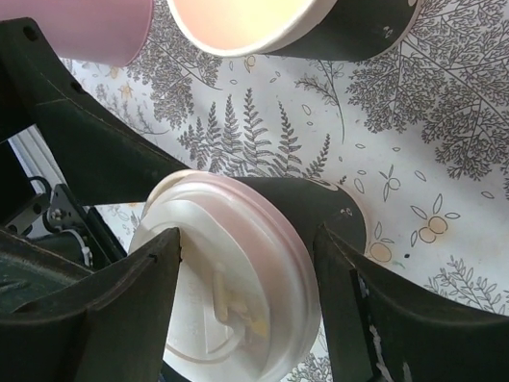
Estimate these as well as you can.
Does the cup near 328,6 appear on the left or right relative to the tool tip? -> Should be right.
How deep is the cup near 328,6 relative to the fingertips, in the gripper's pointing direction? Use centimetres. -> The cup near 328,6 is 4.3 cm ahead.
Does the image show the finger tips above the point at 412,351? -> Yes.
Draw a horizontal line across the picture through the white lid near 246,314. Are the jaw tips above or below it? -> The jaw tips appear above the white lid near 246,314 in the picture.
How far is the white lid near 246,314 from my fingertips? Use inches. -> It's 1.2 in.
